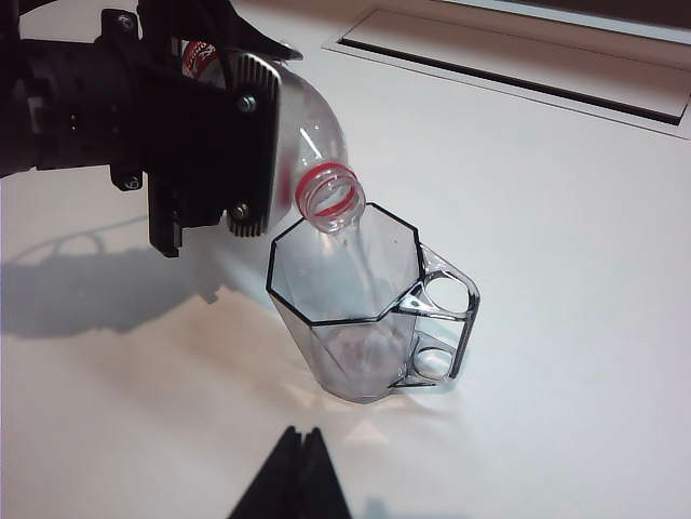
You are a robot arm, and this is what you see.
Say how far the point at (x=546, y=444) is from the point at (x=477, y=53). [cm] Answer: 42.9 cm
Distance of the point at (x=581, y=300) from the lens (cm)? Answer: 33.4 cm
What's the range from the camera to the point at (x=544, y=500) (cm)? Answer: 25.9 cm
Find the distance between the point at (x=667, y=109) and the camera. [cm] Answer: 45.5 cm
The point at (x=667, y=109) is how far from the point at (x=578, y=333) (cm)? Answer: 27.2 cm
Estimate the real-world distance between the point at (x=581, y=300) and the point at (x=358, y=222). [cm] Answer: 17.1 cm
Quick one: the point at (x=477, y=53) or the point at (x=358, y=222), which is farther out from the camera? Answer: the point at (x=477, y=53)
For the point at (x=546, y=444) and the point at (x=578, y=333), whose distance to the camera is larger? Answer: the point at (x=578, y=333)
